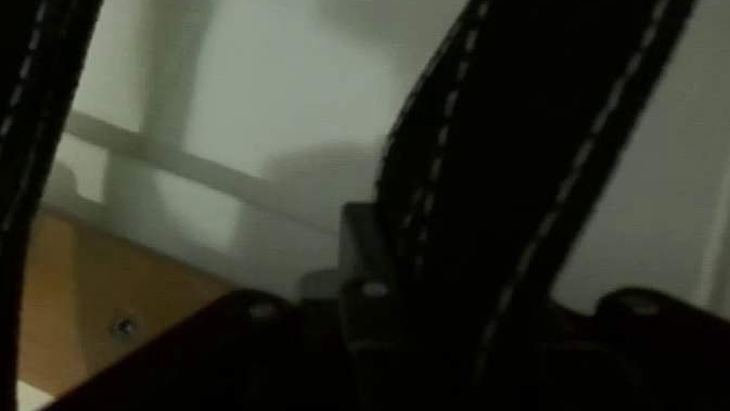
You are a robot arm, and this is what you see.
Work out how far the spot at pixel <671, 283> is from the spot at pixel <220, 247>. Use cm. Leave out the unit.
12.9
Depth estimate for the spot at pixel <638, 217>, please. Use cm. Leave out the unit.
25.0
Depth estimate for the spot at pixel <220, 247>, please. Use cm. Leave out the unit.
22.7
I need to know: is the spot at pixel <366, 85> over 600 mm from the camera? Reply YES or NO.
NO
